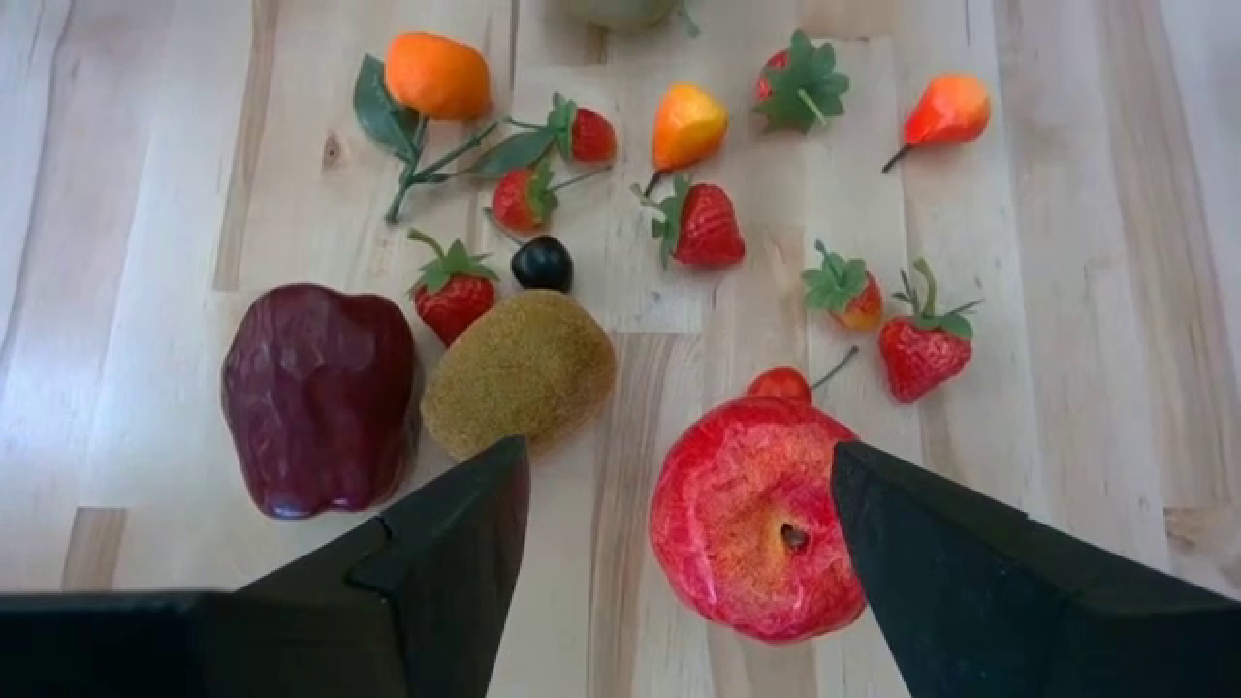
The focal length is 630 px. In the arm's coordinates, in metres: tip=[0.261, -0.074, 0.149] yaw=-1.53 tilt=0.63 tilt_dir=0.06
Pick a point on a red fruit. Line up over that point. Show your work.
Red fruit: pixel (753, 514)
Where the gripper would land: (664, 496)
Offset right in the picture ≈ 0.026 m
Offset up in the picture ≈ -0.006 m
Picture right, in the arm's axes = (cos(yaw), sin(yaw)) = (cos(-1.53), sin(-1.53)) = (0.041, -0.999)
Picture up, in the arm's axes = (-sin(yaw), cos(yaw)) = (0.999, 0.041)
Move = offset right × picture right + offset up × picture up = 0.026 × (0.041, -0.999) + (-0.006) × (0.999, 0.041) = (-0.005, -0.026) m
Goal = tip + move = (0.261, -0.074) + (-0.005, -0.026) = (0.256, -0.100) m
Length of the move = √((-0.005)² + (-0.026)²) = 0.026 m
Lined up before moving (within 0.02 m)? 0.026 ≥ 0.02, so no
